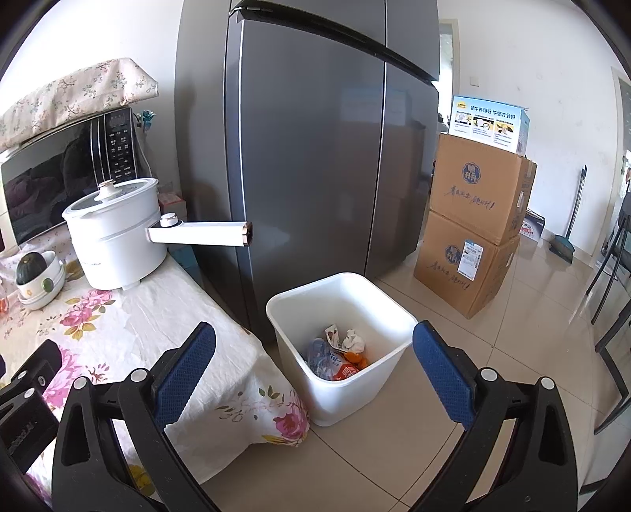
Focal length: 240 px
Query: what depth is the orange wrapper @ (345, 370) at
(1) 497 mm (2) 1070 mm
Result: 1
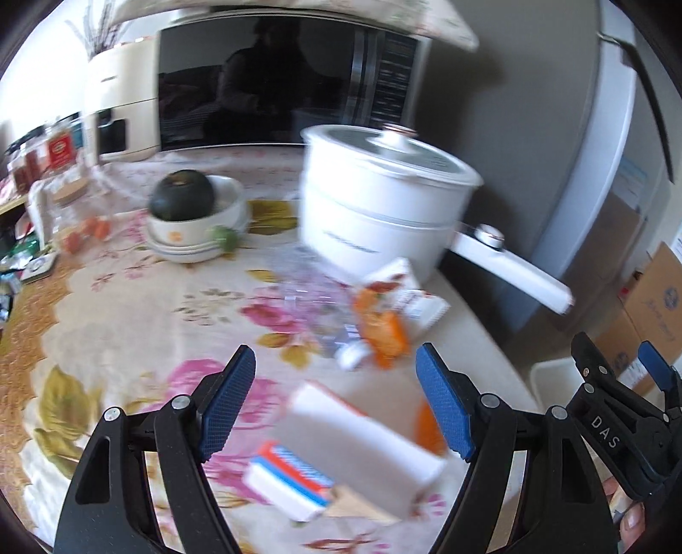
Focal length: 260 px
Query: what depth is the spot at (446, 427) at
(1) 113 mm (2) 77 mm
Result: 2
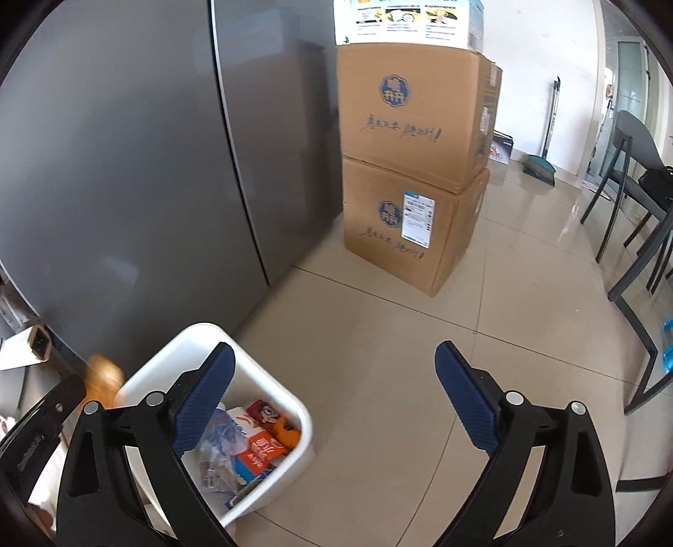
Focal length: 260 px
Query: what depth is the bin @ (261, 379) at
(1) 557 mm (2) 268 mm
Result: 2
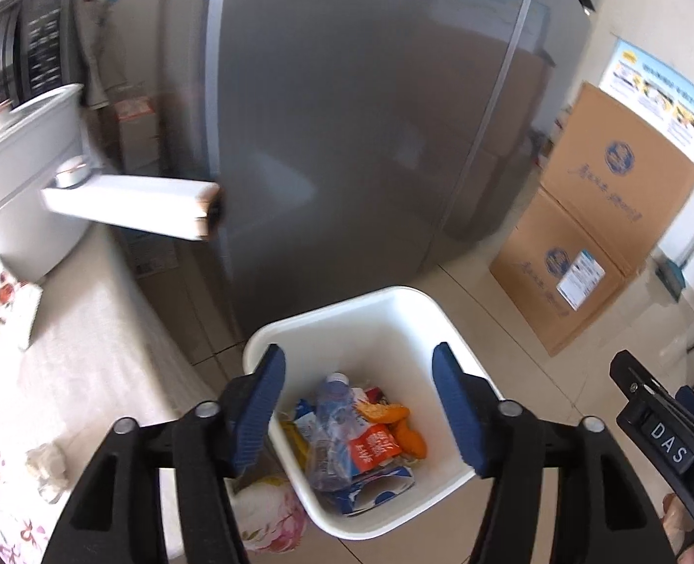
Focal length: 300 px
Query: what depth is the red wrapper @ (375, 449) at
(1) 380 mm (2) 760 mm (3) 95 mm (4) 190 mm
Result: 1
